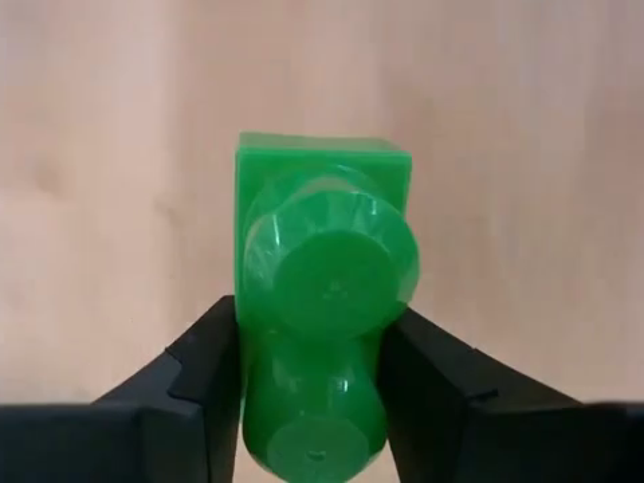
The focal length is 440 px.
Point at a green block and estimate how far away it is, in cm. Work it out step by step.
Location: (324, 303)
Edge pixels: (236, 307), (405, 307)
Apparent size = 405 − 236 = 169 px
Physical size ≈ 3.1 cm
Depth = focal length × physical size / apparent size = 440 × 3.1 / 169 = 8.1 cm
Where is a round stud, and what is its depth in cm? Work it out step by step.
Location: (333, 279)
Edge pixels: (246, 264), (416, 264)
Apparent size = 416 − 246 = 170 px
Physical size ≈ 3.0 cm
Depth = focal length × physical size / apparent size = 440 × 3.0 / 170 = 7.8 cm
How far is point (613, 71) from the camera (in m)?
0.138
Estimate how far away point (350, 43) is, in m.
0.150
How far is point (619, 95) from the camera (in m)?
0.138
